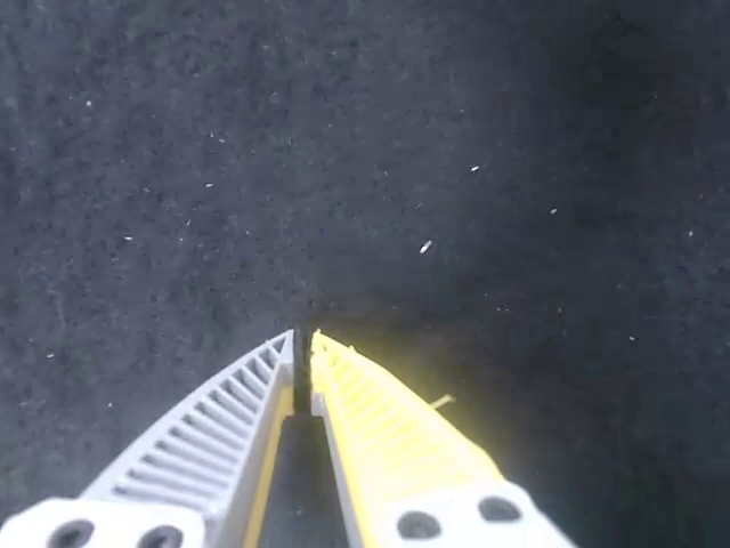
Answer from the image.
viewer distance to the spot at column 679, row 354: 0.136 m
the spot at column 172, row 175 distance from the spot at column 449, row 126: 0.077 m
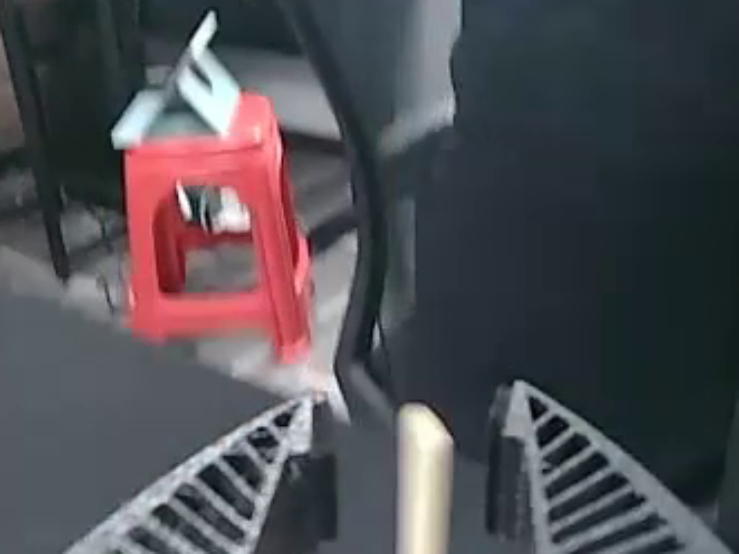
viewer distance to the spot at column 50, row 164: 1.623 m
the spot at column 737, row 287 distance from the spot at column 206, row 251: 1.031 m
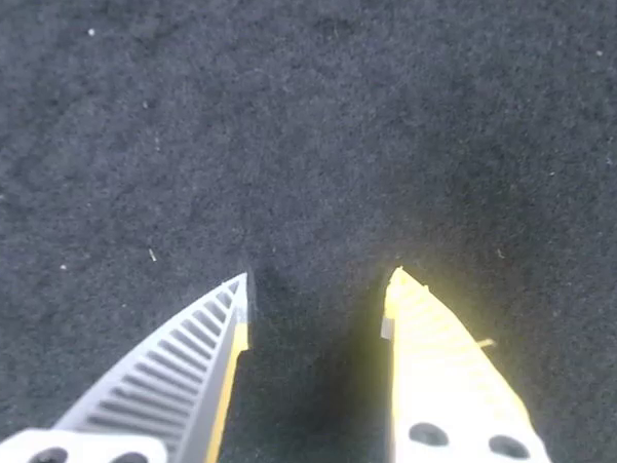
viewer distance to the spot at column 8, row 457: 0.062 m
the spot at column 0, row 357 distance from the spot at column 13, row 119: 0.059 m
